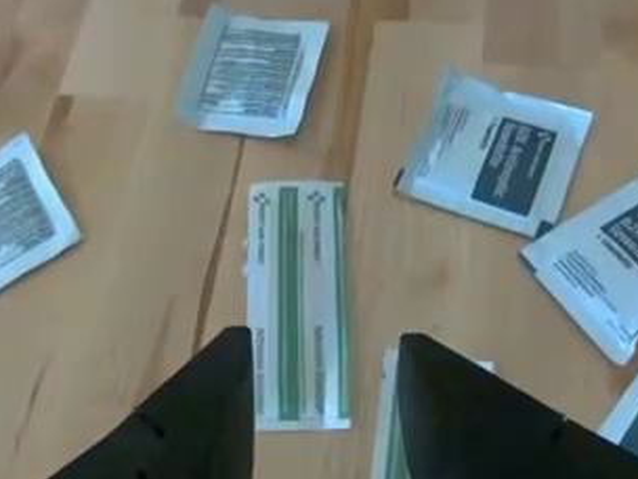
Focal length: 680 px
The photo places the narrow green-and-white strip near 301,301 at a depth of twenty-three centimetres.
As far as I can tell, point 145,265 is twenty-five centimetres from the camera.
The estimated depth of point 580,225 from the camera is twenty-three centimetres.
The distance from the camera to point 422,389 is nine centimetres.
